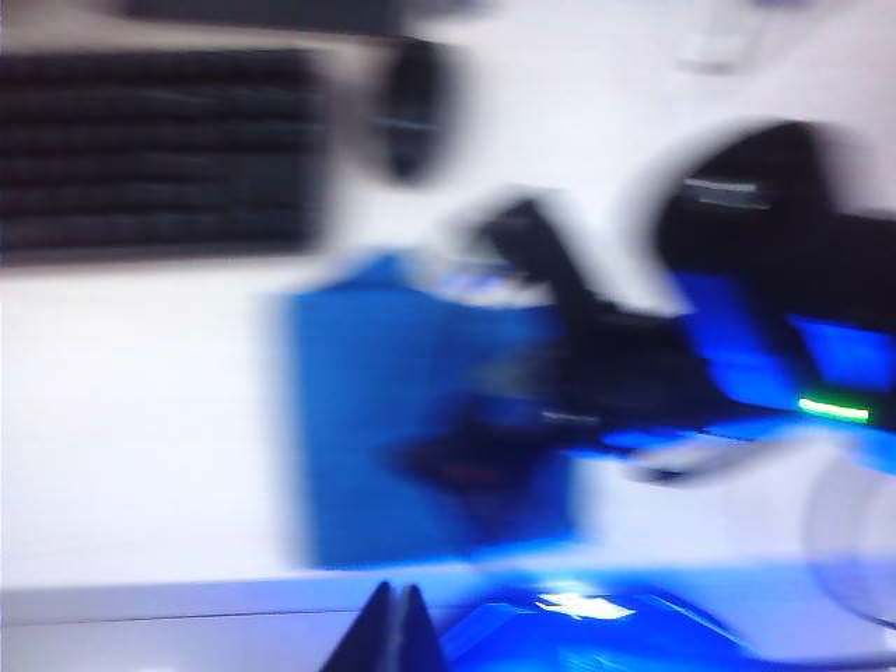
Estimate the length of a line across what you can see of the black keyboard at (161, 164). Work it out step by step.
Real size ≈ 13.5 cm
Opposite edges: (159, 51), (164, 254)
Size in pixels = √((164 - 159)² + (254 - 51)²) = 203 px
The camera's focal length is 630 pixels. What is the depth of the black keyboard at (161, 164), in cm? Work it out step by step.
Depth = focal length · real size / size in pixels = 630 · 13.5 / 203 = 41.9 cm
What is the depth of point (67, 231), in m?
0.39
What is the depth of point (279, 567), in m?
0.38
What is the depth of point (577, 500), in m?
0.40
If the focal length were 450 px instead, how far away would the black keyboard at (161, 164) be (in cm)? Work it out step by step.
Depth = focal length · real size / size in pixels = 450 · 13.5 / 203 = 29.9 cm
